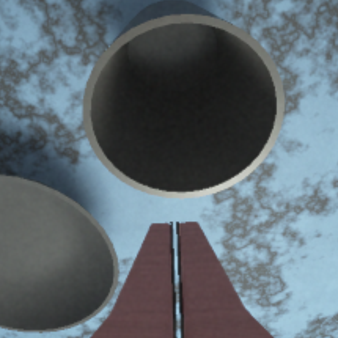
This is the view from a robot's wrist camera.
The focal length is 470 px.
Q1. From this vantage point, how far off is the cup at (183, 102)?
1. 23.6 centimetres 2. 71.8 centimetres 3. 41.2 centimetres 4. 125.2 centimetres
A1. 1. 23.6 centimetres

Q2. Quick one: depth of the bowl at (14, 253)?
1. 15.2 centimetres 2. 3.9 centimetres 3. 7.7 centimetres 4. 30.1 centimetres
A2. 4. 30.1 centimetres

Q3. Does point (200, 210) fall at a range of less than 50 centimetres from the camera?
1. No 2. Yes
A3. 2. Yes

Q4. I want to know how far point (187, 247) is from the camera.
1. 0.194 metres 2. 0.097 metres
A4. 2. 0.097 metres

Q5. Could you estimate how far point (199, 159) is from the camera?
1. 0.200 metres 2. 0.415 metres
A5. 1. 0.200 metres

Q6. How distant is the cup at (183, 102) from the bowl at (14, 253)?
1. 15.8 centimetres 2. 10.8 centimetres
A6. 1. 15.8 centimetres

